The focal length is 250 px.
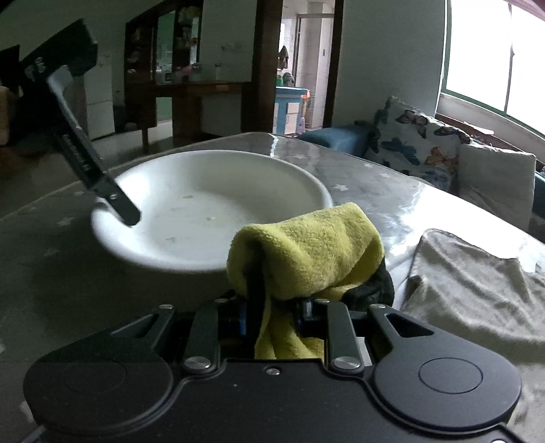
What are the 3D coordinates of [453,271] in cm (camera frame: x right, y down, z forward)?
(18.9, 4.6, 21.5)

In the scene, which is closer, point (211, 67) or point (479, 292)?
point (479, 292)

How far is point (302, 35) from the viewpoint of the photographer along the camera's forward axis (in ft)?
10.338

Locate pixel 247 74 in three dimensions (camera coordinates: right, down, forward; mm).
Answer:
(-235, -1427, 2079)

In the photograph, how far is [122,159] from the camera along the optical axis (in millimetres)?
2368

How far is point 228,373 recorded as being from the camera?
0.053 meters

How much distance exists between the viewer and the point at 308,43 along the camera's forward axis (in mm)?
3254

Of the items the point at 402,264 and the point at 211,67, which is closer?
the point at 402,264

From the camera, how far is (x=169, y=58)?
298.6 cm

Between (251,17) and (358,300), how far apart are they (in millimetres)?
2597

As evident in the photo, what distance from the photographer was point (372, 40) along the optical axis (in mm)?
1366

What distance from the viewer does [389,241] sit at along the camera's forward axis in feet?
0.837

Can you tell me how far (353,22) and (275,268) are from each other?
2.090 metres

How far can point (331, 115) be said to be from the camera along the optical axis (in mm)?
1840

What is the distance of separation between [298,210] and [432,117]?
157.4 cm

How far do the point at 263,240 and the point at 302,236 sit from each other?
0.019m

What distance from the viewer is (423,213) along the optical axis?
318 millimetres

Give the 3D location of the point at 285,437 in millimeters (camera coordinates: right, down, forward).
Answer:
(2, 39, 35)

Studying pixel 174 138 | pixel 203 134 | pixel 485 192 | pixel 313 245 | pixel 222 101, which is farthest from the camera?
pixel 174 138

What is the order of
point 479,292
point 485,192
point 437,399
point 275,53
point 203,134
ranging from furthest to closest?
point 203,134, point 275,53, point 485,192, point 479,292, point 437,399

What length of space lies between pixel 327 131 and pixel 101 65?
140.69 inches

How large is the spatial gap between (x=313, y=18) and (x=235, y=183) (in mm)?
4188

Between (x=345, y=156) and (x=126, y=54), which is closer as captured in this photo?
(x=345, y=156)
